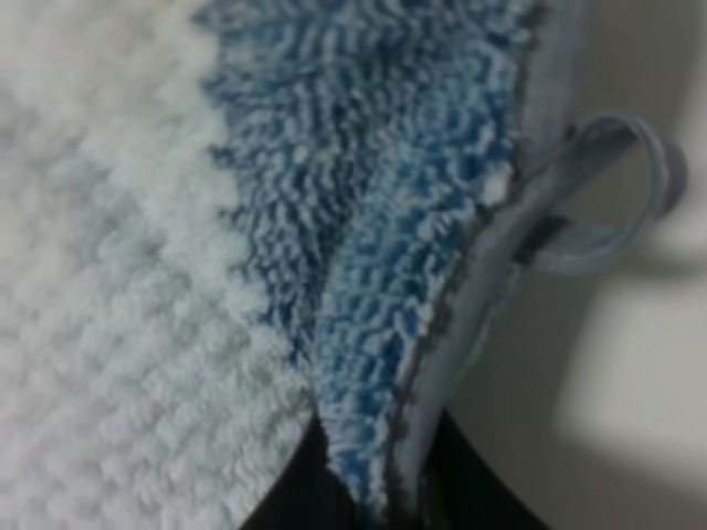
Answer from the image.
What distance is the spot at pixel (513, 451) from the camera at? Use cm. Tell me briefly. Maybe 12.0 cm.
The spot at pixel (39, 263) — depth? Use cm. Tell me briefly. Somewhere near 10.8 cm.
Depth of the spot at pixel (539, 369) from the viewer? Use cm. Tell me briefly. 11.6 cm from the camera.
Does the spot at pixel (590, 326) lie beyond 20 cm of the camera? True or false? false
